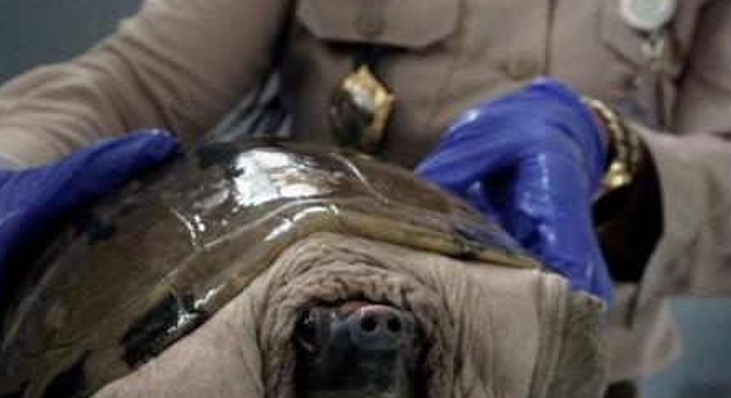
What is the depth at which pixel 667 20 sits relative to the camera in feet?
2.40

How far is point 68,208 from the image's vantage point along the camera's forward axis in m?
0.57

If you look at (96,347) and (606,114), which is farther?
(606,114)

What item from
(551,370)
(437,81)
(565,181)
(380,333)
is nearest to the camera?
(380,333)

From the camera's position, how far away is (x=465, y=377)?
1.42 feet

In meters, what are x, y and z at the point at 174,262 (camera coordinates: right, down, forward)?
(-0.09, 0.03, 0.45)

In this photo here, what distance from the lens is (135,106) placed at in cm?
74

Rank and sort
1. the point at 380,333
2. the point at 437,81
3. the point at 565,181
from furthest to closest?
1. the point at 437,81
2. the point at 565,181
3. the point at 380,333

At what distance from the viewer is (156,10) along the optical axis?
0.76m

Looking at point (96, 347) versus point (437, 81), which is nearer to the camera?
point (96, 347)

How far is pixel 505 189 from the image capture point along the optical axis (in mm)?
620

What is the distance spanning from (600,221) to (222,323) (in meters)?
0.35

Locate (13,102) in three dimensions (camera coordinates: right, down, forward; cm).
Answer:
(-26, -7, 70)

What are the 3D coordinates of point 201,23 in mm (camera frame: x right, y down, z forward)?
(-130, -139, 750)

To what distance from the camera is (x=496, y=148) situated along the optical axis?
23.7 inches

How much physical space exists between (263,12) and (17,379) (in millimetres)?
397

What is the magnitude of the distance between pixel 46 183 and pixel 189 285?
171 mm

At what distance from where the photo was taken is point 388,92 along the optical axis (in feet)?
2.38

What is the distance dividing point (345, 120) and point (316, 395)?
35 centimetres

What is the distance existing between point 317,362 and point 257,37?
0.44 meters

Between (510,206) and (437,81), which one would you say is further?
(437,81)

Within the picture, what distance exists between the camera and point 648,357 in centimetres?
73

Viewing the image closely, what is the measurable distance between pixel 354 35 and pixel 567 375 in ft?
1.20
